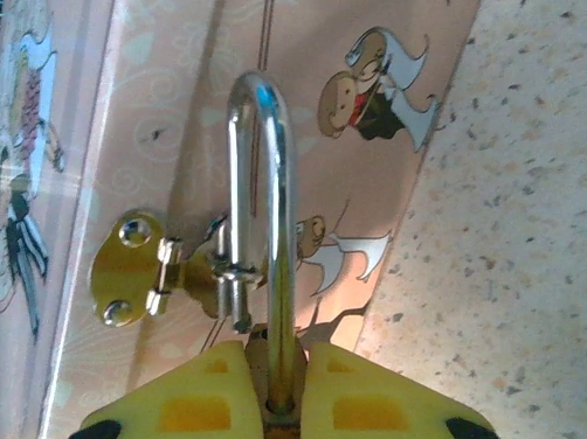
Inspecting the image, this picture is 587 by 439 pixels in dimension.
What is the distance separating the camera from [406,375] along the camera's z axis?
0.12 m

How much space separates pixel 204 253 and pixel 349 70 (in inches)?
1.82

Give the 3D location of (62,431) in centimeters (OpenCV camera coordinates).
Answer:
(-4.2, 3.9, 8.2)

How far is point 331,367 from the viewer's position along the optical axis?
81 mm

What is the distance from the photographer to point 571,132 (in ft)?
0.32

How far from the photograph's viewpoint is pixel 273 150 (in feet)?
0.21

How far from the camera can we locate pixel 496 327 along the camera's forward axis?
0.350 ft

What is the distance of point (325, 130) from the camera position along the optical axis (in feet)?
0.31

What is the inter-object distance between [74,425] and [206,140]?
0.189ft

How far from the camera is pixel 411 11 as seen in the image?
3.78 inches

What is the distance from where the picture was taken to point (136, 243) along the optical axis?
0.07 metres

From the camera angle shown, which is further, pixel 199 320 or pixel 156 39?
pixel 199 320

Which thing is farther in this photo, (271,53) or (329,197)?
(329,197)

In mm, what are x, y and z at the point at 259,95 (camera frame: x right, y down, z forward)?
(-5, -18, 66)

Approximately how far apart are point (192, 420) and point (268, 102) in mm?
51

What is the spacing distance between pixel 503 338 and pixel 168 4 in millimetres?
97

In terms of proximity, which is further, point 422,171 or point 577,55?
point 422,171

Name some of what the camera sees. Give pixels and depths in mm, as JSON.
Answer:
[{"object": "brass hasp", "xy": [133, 265], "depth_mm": 75}, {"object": "padlock", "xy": [278, 265], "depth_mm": 68}]
